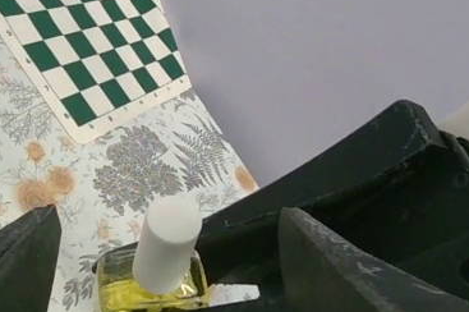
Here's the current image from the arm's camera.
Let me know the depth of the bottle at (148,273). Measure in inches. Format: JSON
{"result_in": 6}
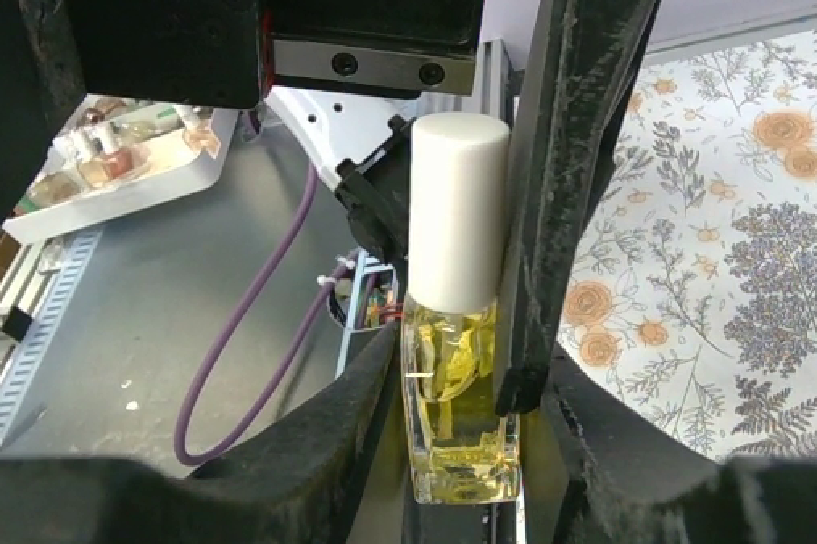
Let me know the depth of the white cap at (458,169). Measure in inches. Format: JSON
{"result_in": 4}
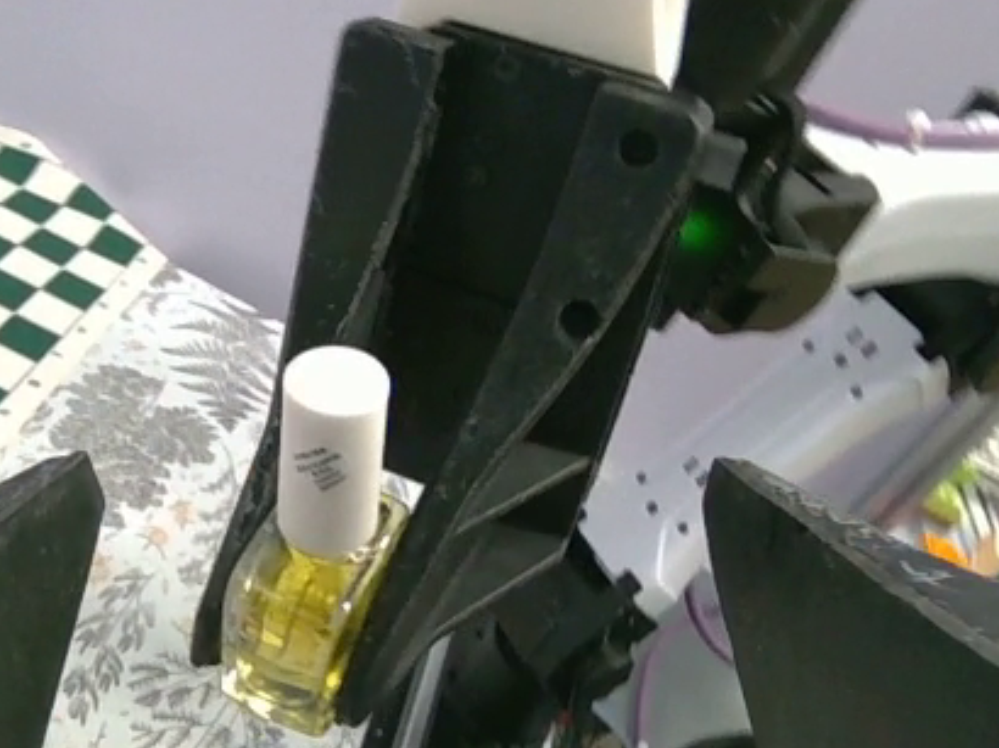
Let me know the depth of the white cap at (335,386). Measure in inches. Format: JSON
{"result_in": 6}
